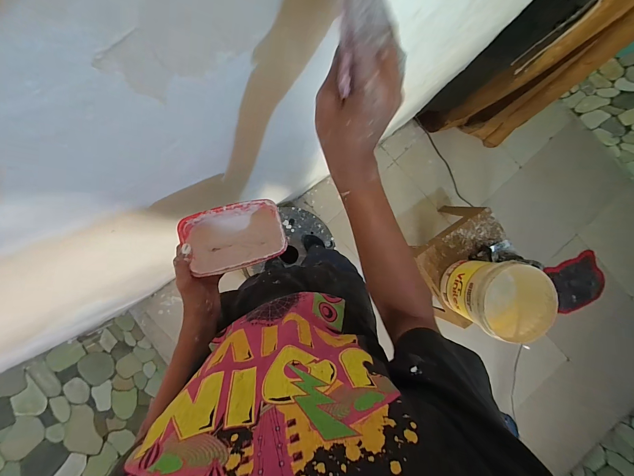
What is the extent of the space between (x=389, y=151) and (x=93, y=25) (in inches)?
75.86

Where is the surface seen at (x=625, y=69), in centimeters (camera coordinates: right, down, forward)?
(157.1, -86.1, 150.6)

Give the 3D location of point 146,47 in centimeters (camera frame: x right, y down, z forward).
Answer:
(-13.1, -14.6, 22.7)

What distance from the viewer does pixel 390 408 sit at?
238 mm

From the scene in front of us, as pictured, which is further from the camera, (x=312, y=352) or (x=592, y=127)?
(x=592, y=127)

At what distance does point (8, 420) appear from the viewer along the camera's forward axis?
0.988 m

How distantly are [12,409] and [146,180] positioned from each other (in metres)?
1.211

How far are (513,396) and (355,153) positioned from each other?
2583 millimetres

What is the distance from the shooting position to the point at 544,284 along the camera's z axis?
1.160 metres

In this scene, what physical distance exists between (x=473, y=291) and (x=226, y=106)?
1.211 meters

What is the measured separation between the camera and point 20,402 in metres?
1.045

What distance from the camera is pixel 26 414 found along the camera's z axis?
1041mm

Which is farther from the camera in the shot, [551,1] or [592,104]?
[592,104]

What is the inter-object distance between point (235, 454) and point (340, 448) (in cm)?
8.0

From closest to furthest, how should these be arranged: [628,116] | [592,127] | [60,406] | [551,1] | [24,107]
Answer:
[24,107]
[60,406]
[551,1]
[628,116]
[592,127]

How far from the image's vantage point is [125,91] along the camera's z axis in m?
0.248

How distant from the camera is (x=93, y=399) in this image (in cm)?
128.9

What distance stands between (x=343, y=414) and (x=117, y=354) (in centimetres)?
180.3

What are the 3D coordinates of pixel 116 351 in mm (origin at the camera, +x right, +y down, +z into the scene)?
(-1082, 609, 1592)

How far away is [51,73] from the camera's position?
19.7 cm

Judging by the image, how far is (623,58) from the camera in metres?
1.499

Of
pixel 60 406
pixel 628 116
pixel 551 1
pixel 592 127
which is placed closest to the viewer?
pixel 60 406
